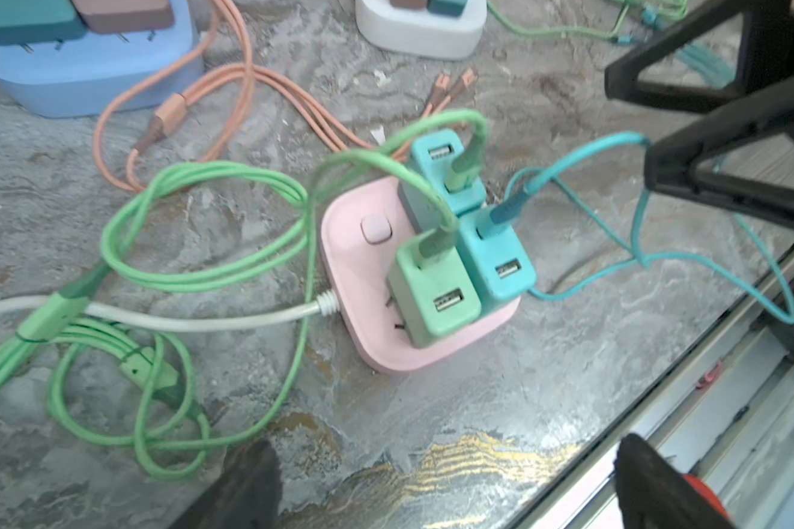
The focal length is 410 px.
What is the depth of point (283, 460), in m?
0.20
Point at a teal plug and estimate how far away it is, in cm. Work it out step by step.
Location: (495, 256)
Endpoints: (465, 269), (522, 246)
Span in pixels = √((522 - 465)² + (269 - 246)²) = 61 px
Real span ≈ 2.8 cm
Depth = focal length × real span / span in pixels = 410 × 2.8 / 61 = 18.8 cm
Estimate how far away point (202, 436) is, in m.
0.19
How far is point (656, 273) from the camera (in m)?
0.29
